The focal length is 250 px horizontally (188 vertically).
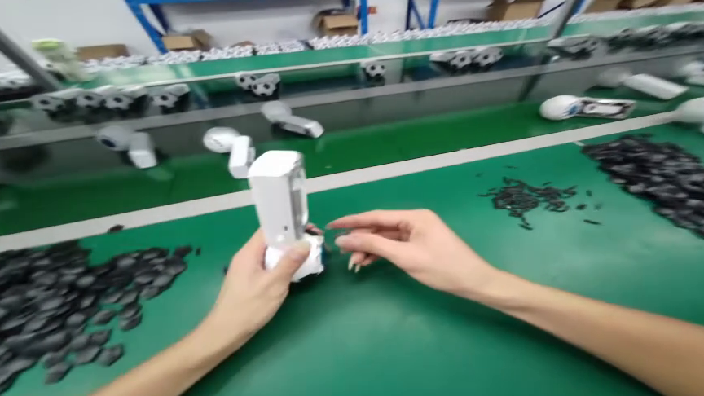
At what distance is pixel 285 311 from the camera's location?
277 mm

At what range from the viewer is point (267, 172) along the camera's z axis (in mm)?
161

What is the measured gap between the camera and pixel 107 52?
190.4 centimetres

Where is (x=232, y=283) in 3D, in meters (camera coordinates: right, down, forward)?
(-0.101, 0.095, 0.229)

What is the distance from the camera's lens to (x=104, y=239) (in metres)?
0.351

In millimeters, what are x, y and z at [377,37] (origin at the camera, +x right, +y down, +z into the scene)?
(218, -1822, 1975)

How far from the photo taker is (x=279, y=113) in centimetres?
51.2

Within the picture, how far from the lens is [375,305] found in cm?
27.1

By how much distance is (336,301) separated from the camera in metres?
0.278

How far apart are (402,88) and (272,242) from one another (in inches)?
33.53

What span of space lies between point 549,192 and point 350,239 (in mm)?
327

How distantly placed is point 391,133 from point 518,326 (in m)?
0.440

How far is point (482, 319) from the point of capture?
0.827 feet

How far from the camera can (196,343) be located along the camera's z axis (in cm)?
20.9

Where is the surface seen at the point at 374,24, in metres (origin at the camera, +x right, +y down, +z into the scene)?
(0.230, -2.326, 2.305)
